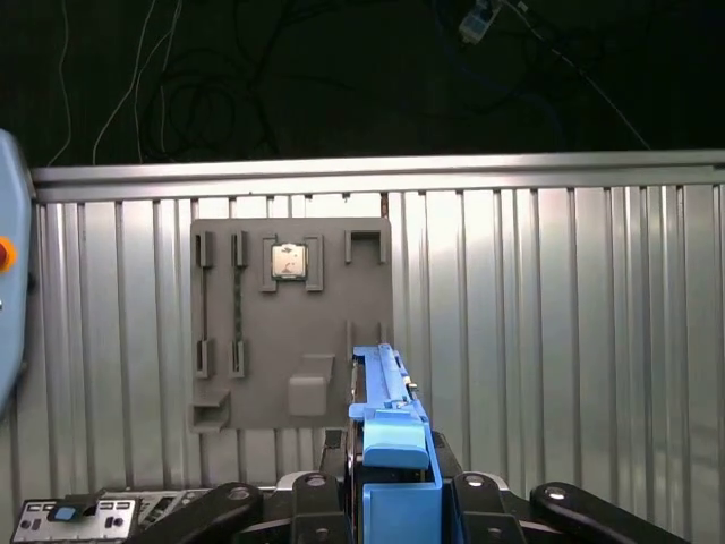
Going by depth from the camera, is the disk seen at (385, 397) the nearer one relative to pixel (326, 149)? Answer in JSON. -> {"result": true}
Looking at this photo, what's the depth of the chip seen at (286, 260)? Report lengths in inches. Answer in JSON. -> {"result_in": 17.5}
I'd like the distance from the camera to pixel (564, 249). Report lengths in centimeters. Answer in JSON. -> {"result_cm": 47.0}
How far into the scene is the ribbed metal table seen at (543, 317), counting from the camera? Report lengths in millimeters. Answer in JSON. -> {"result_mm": 470}
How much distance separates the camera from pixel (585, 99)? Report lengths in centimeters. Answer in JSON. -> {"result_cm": 128.5}
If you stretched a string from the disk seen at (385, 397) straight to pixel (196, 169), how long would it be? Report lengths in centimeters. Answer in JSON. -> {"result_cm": 38.0}
